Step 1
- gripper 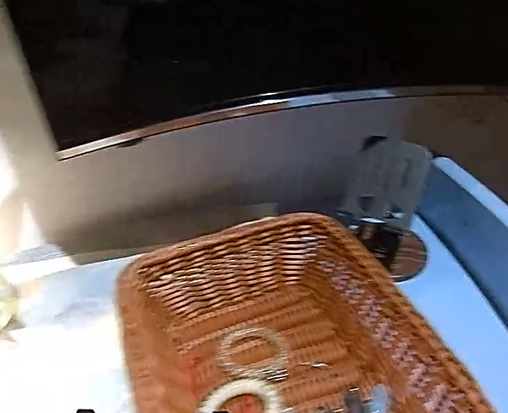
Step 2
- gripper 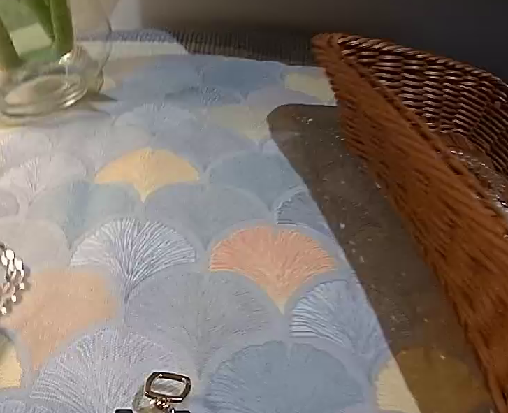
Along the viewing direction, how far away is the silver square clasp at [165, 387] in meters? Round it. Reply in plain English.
Somewhere near 0.14m.

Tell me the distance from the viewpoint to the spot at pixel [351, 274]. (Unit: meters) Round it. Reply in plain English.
Somewhere near 0.20m.

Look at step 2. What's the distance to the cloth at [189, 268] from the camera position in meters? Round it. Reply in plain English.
It's roughly 0.19m from the lens.

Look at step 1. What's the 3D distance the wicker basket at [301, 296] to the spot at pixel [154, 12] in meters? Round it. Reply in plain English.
Roughly 0.27m.

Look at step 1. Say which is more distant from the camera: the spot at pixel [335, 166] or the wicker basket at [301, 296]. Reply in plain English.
The spot at pixel [335, 166] is deeper.

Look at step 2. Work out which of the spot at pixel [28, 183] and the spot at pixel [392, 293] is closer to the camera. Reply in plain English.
The nearer one is the spot at pixel [392, 293].

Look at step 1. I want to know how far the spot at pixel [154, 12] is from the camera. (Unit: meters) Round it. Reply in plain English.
Somewhere near 0.31m.

